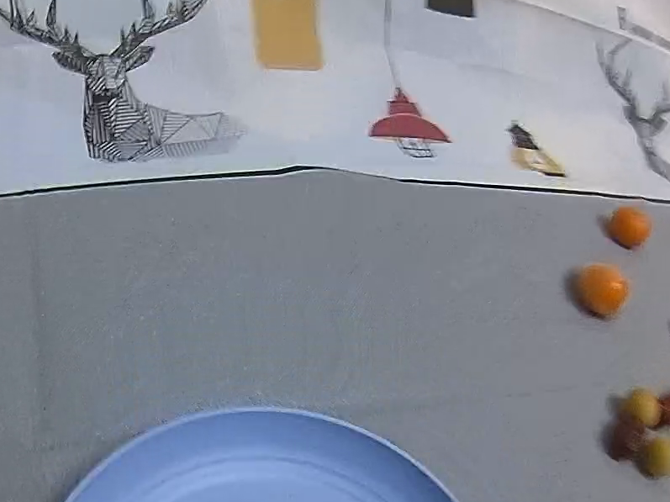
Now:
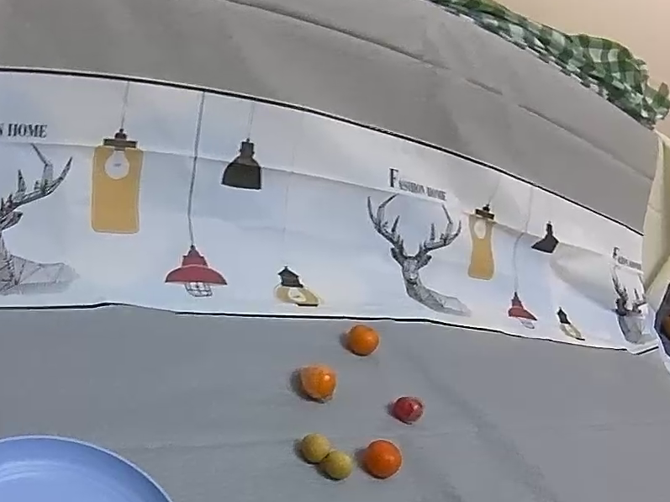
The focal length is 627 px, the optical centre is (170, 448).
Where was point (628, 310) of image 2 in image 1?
out of view
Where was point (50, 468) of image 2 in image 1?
[263, 463]
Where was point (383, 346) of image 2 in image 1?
[652, 236]
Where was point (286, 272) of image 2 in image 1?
[516, 129]
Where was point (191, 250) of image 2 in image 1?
[397, 94]
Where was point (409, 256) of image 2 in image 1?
[644, 118]
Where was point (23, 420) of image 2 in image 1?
[203, 368]
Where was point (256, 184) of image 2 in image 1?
[469, 11]
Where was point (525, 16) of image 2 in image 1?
out of view
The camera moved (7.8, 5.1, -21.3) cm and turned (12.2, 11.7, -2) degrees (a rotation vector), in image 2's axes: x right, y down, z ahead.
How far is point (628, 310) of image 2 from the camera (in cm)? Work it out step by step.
Same point in image 1: out of view, so can't triangulate
Estimated depth ≈ 102.2 cm
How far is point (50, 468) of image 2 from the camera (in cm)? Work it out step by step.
Same point in image 1: (263, 463)
Lens distortion: small
With the camera's turn undone = (263, 463) rotated by (-12.2, -11.7, 2) degrees = (132, 600)
Disparity in y = 600 - 468 = 132 px
Pixels from centre = 600 - 448 = 152 px
Depth = (focal length × move down - pixels from centre × move ahead) / disparity = (627 × 5.1 - 152 × (-21.3)) / 132 = (3197.7 - (-3237.6)) / 132 = 6435.3 / 132 = 48.8 cm
